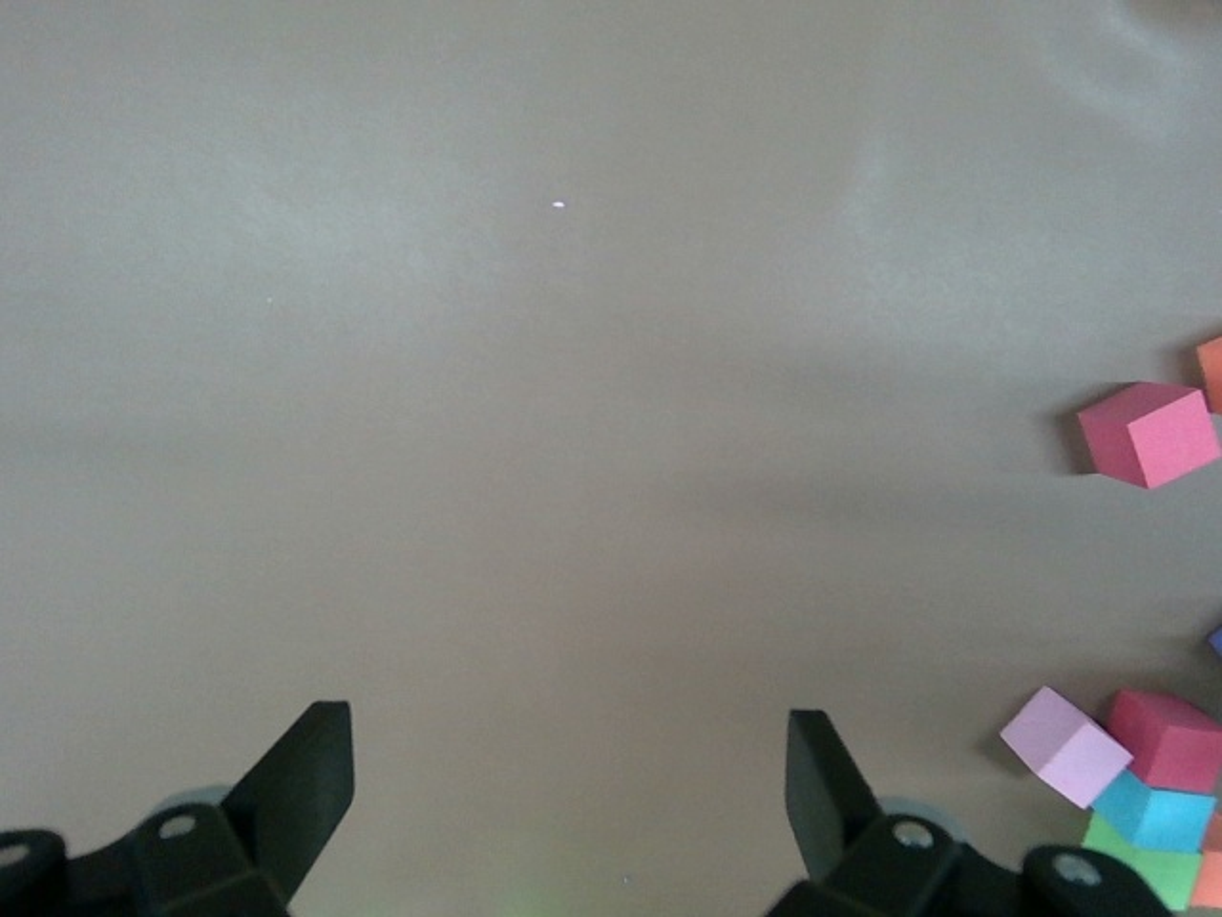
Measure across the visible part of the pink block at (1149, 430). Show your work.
Real span ≈ 8.5 cm
Endpoints: (1133, 385), (1168, 481)
Apparent span = √((1168 − 1133)² + (481 − 385)²) = 102 px
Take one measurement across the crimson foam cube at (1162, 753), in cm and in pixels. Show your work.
Real span ≈ 8.2 cm
Endpoints: (1158, 785), (1171, 697)
Apparent span = √((1171 − 1158)² + (785 − 697)²) = 89 px
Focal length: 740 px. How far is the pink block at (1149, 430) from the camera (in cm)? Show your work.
Distance = focal length × real span / apparent span = 740 × 8.5 / 102 = 61.7 cm
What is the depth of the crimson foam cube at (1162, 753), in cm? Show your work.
Distance = focal length × real span / apparent span = 740 × 8.2 / 89 = 68.2 cm
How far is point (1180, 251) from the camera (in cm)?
59.4
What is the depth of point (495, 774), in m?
0.674
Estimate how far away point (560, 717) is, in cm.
66.3
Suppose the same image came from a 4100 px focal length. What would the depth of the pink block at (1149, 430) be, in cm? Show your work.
Distance = focal length × real span / apparent span = 4100 × 8.5 / 102 = 341.7 cm
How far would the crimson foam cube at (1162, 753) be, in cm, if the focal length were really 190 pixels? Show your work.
Distance = focal length × real span / apparent span = 190 × 8.2 / 89 = 17.5 cm
